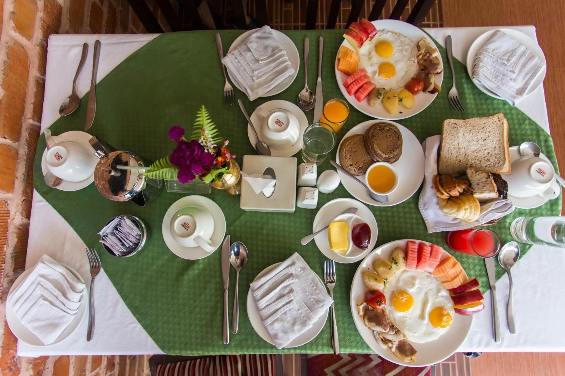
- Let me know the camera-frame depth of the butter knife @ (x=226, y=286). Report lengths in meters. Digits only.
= 0.77
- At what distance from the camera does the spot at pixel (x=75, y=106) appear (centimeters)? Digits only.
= 84
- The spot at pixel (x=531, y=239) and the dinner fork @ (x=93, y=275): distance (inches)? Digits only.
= 35
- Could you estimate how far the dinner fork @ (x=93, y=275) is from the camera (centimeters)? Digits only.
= 78
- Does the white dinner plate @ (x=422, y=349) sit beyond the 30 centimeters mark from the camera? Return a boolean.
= true
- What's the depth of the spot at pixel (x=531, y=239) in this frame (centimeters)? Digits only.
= 76
